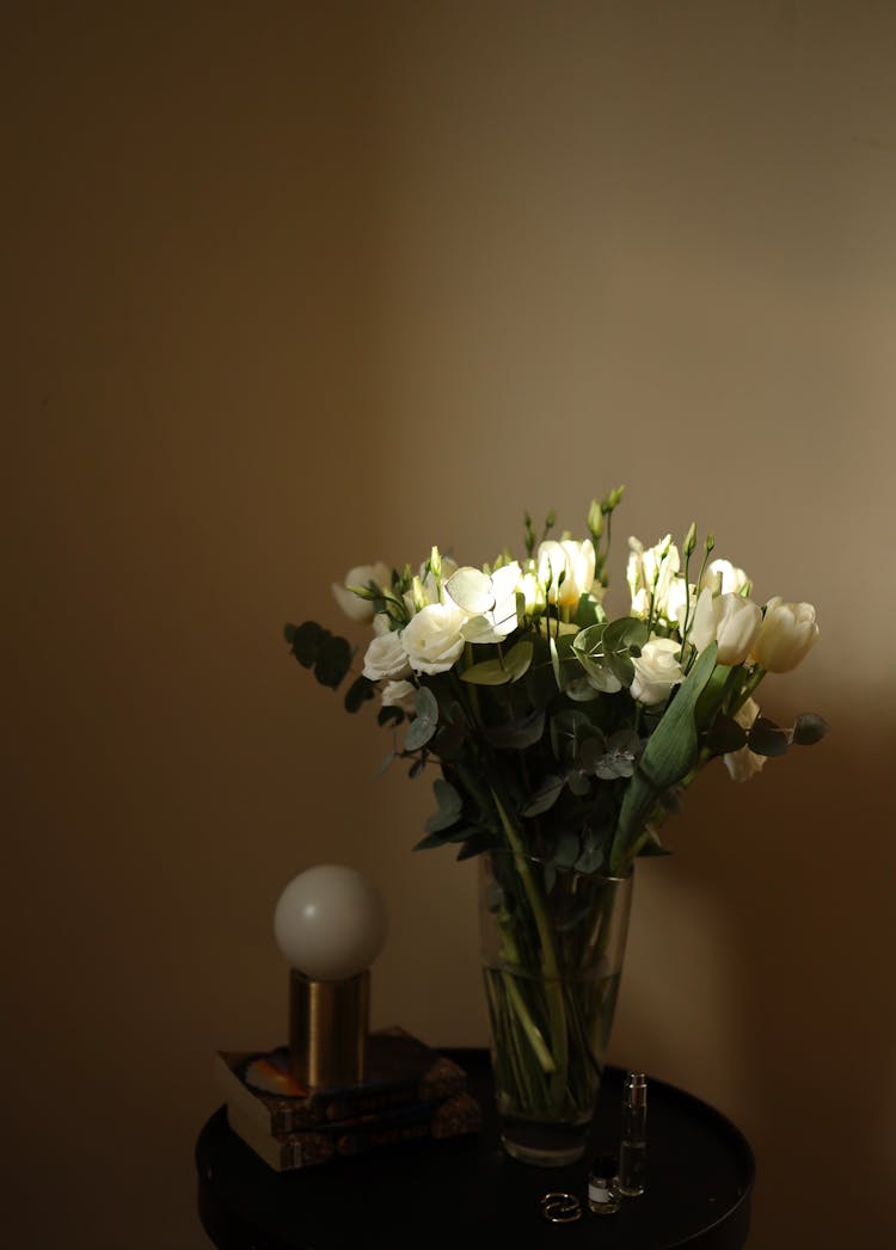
distance camera the table lamp
Options: 0.46 m | 3.52 m | 1.78 m | 0.90 m
1.78 m
distance camera the clear glass vase
Options: 4.28 m | 2.75 m | 1.76 m | 6.67 m
1.76 m
distance camera the bouquet of white flowers at (x=560, y=752)
Options: 1.18 m | 2.60 m | 1.75 m
1.75 m
